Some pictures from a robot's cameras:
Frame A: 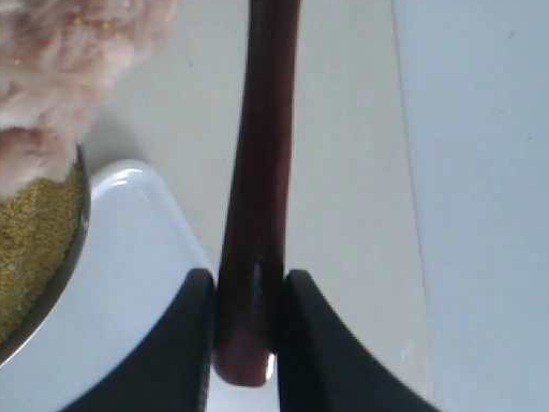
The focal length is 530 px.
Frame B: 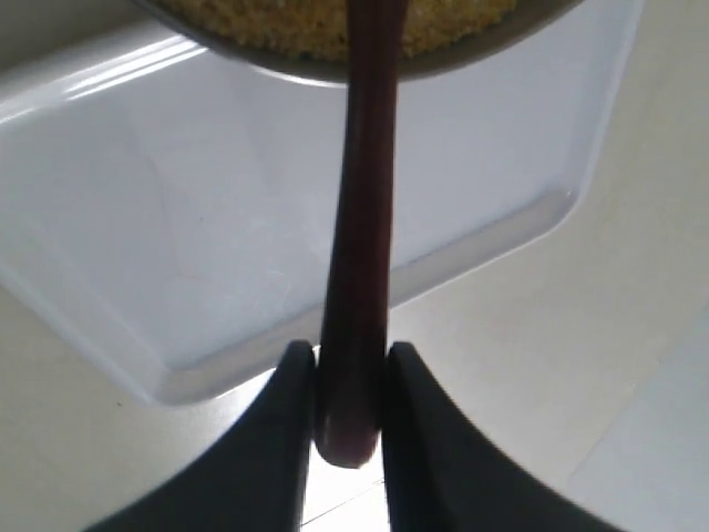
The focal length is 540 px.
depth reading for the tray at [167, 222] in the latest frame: 20 centimeters
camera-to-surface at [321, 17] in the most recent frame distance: 11 centimeters
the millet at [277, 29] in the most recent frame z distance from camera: 10 centimeters
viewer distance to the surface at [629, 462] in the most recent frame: 84 centimeters
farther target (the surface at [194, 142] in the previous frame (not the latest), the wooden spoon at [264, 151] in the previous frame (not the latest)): the surface at [194, 142] in the previous frame (not the latest)
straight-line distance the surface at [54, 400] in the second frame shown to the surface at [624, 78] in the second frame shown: 31 centimeters
